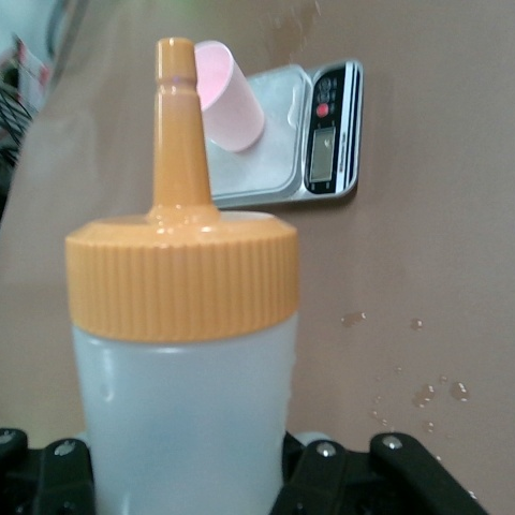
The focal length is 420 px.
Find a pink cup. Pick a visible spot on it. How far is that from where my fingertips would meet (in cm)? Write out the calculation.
Where the fingertips would meet: at (213, 410), depth ≈ 16.4 cm
Pink cup: at (232, 112), depth ≈ 37.3 cm
Forward = object depth - fingertip depth = 37.3 - 16.4 = 20.9 cm
Right of the fingertips ≈ 0.3 cm
Down from the fingertips ≈ -19.2 cm
Total distance = √(forward² + right² + down²) = √(20.9² + 0.3² + (-19.2)²) = 28.4 cm
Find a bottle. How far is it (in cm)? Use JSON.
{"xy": [185, 289], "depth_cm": 9.4}
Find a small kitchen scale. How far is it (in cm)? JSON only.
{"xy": [304, 158], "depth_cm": 40.7}
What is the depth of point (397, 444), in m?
0.11
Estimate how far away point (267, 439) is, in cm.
11.6
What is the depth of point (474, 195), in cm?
34.0
